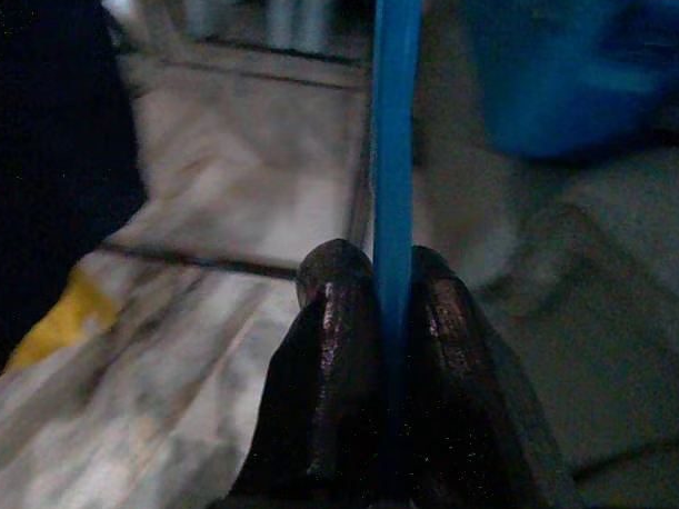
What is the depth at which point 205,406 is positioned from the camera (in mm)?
706

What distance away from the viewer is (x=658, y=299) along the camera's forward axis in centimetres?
32.6

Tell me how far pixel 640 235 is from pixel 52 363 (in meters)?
0.815

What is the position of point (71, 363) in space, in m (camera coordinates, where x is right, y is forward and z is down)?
(-0.434, 0.725, 0.177)

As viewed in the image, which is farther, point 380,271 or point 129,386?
point 129,386

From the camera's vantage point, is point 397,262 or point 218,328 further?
point 218,328

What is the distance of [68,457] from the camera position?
0.643 m

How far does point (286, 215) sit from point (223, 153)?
23.0 cm

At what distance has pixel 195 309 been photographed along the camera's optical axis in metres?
0.799

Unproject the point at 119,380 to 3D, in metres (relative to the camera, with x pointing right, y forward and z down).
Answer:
(-0.352, 0.717, 0.202)

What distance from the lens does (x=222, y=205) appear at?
933 millimetres

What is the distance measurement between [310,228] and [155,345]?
36.4 cm

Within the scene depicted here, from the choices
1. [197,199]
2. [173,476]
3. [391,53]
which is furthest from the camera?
[197,199]

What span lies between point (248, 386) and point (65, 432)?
0.271 meters

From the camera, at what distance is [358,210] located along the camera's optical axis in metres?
0.951

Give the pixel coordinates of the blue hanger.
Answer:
(393,125)

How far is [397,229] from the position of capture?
0.068m

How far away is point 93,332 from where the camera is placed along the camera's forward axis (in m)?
0.761
